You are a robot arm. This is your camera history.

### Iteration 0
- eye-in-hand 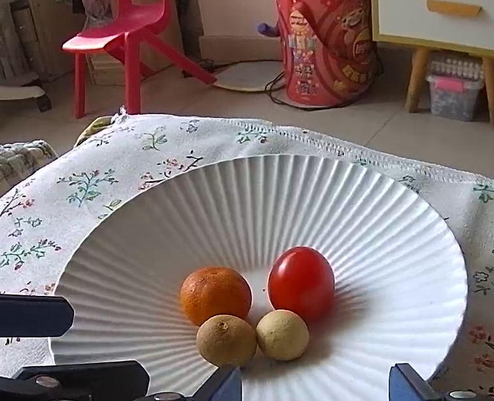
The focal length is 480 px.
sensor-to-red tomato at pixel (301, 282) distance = 22.9 centimeters
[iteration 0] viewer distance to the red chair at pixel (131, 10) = 143.1 centimeters
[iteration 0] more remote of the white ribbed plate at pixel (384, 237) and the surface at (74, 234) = the surface at (74, 234)

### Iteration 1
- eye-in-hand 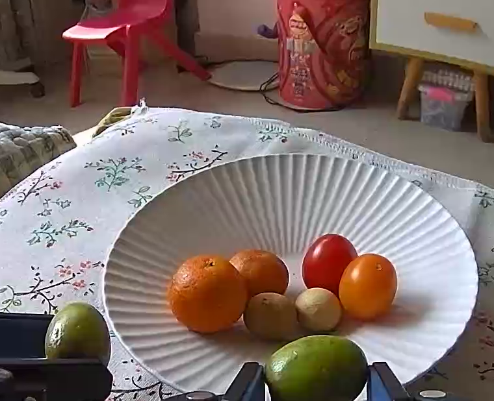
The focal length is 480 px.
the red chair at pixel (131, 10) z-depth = 141.4 centimeters
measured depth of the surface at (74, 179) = 41.1 centimeters
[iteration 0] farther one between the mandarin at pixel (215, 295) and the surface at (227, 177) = the surface at (227, 177)
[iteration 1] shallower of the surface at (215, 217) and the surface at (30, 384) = the surface at (30, 384)
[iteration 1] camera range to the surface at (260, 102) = 135.6 centimeters
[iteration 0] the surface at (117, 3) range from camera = 145.0 centimeters
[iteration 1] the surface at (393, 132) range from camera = 115.7 centimeters
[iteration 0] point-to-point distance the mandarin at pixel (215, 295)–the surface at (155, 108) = 125.6 centimeters
